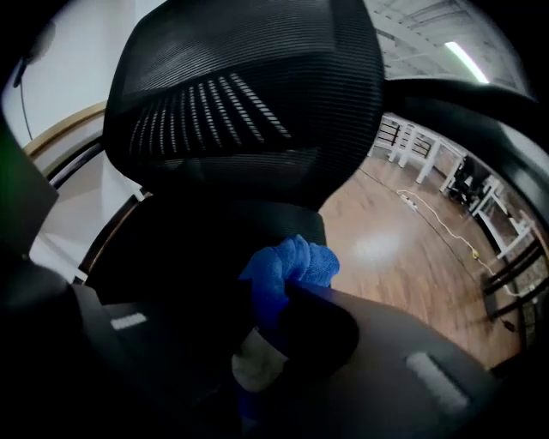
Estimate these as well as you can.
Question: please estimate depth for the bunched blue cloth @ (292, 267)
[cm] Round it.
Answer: Approx. 10 cm.

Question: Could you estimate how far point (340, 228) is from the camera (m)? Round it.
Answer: Approx. 0.80 m.

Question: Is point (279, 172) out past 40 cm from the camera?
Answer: No.

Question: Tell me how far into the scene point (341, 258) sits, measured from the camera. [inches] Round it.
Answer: Approx. 26 in.

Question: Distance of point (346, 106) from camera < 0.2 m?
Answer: Yes.

